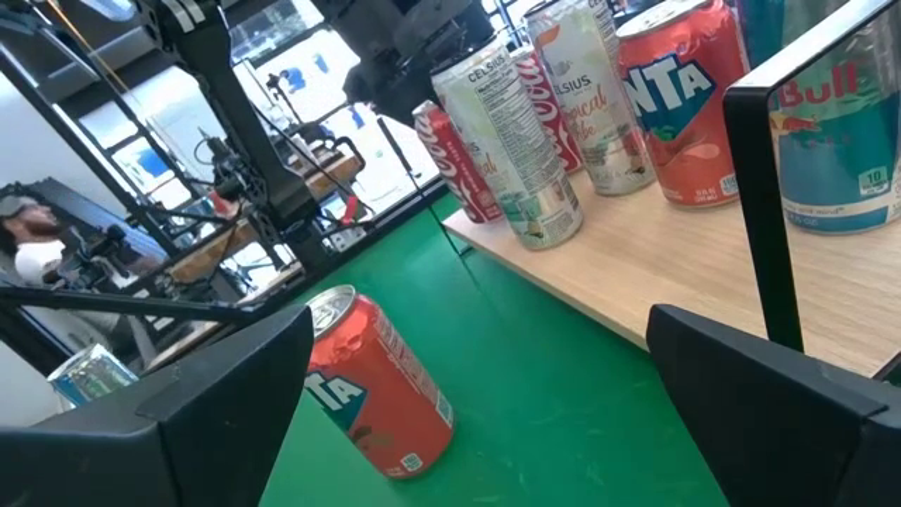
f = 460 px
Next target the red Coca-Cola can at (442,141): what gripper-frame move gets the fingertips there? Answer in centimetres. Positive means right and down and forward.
[-1.4, -0.8, 30.3]
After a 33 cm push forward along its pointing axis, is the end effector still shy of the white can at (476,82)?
No
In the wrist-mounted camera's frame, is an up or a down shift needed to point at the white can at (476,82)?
up
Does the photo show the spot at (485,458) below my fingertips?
Yes
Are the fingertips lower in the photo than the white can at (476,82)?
Yes
